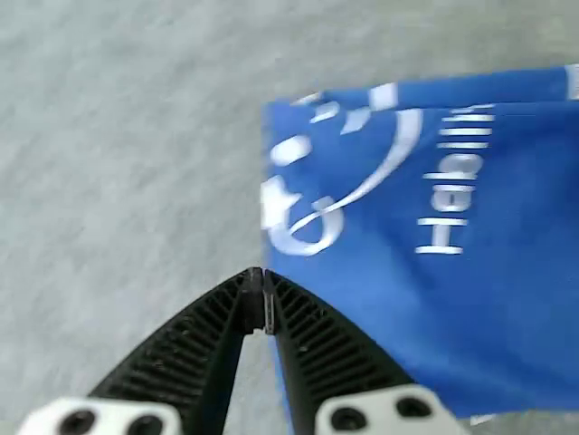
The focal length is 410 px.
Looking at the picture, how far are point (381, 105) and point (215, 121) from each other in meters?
0.08

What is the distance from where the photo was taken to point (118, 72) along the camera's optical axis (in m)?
0.21

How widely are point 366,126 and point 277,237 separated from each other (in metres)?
0.07

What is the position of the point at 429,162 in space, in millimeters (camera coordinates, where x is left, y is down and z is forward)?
(-71, -24, 196)

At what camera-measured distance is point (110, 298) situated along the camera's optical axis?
21.7cm

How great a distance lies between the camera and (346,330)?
0.10 metres

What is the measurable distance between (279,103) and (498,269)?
5.16 inches

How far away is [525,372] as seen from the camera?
0.20 m

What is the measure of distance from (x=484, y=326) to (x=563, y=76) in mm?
121

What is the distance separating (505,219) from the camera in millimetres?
194

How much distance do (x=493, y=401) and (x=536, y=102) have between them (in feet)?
0.46

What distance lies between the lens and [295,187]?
0.20 metres

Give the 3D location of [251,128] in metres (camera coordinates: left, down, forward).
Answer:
(0.013, -0.042, 0.206)

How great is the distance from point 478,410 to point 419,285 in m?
0.07

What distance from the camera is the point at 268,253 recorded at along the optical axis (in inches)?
8.20

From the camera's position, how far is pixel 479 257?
19.7 cm

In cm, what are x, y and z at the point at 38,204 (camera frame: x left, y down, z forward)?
(12.5, -0.5, 21.5)

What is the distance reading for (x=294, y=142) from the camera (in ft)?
0.66
